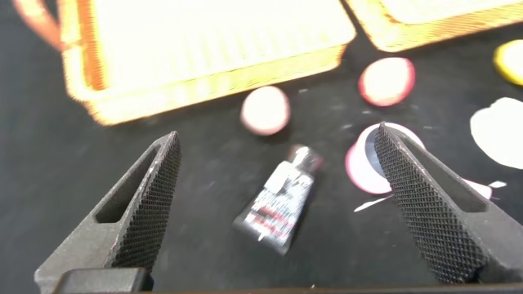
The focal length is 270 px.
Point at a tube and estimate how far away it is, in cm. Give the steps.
Location: (279, 203)
Edge pixels: (257, 240), (314, 152)
Apparent span = √((314 - 257)² + (240 - 152)²) = 105 px
Physical span ≈ 13.2 cm
Distance from the camera = focal length × physical span / apparent span = 270 × 13.2 / 105 = 33.9 cm
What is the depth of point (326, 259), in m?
0.33
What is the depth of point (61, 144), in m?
0.37
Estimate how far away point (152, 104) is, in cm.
37.5
